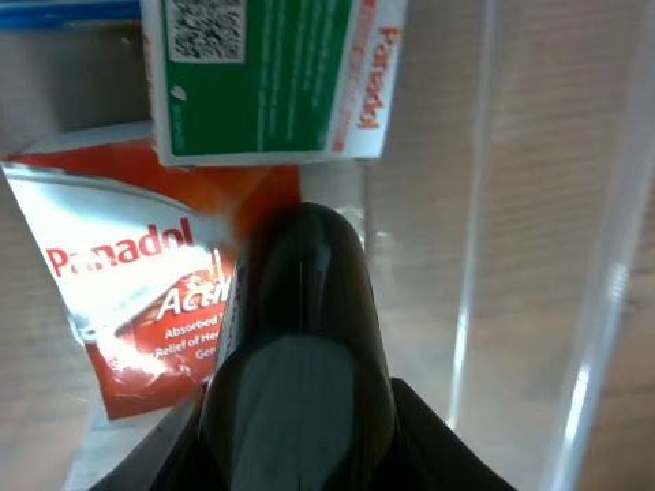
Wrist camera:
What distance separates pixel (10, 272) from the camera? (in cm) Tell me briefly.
14.4 cm or so.
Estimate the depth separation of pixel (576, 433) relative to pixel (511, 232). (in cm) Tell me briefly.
Something like 5.7 cm.
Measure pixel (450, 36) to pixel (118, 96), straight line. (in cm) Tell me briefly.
That's roughly 11.0 cm.
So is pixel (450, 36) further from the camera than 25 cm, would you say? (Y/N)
N
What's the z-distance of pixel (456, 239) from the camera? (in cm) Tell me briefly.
Looks like 18.0 cm.
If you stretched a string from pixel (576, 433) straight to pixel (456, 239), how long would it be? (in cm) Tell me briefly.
Somewhere around 14.2 cm.
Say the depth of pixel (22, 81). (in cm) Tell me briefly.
Approximately 12.4 cm.
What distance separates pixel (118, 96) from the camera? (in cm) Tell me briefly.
Pixel (118, 96) sits about 13.2 cm away.
